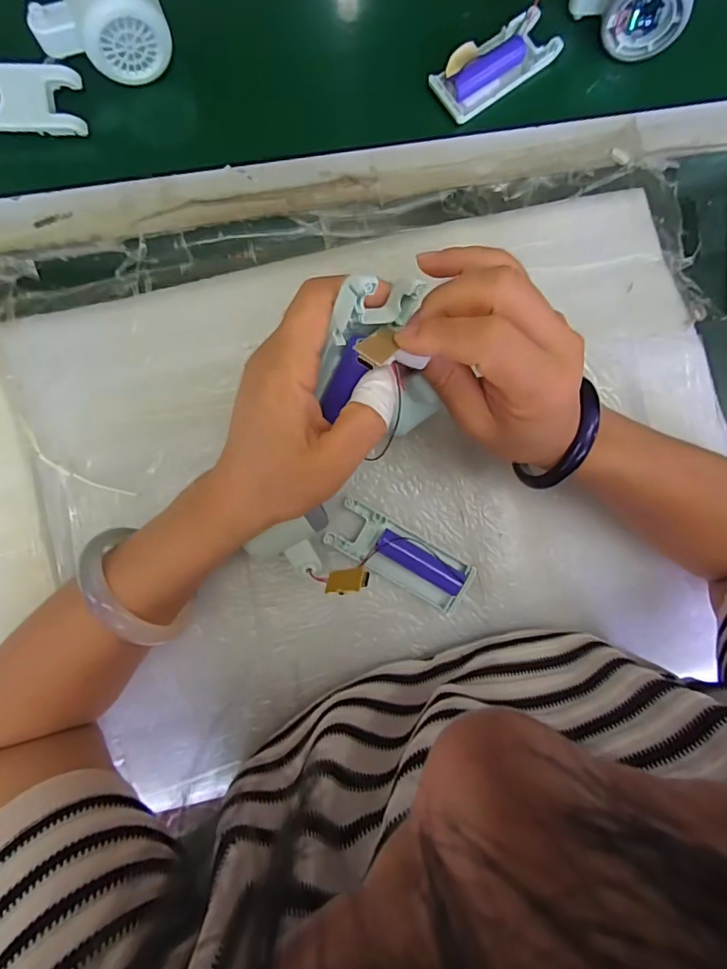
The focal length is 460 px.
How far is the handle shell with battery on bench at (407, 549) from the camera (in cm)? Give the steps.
Edges: (342, 502), (471, 578)
True span ≈ 10.7 cm
Apparent span = √((471 - 342)² + (578 - 502)²) = 150 px
Depth = focal length × true span / apparent span = 460 × 10.7 / 150 = 32.8 cm
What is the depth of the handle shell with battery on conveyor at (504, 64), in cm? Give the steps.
Edges: (430, 90), (541, 13)
True span ≈ 10.4 cm
Apparent span = √((541 - 430)² + (90 - 13)²) = 135 px
Depth = focal length × true span / apparent span = 460 × 10.4 / 135 = 35.4 cm
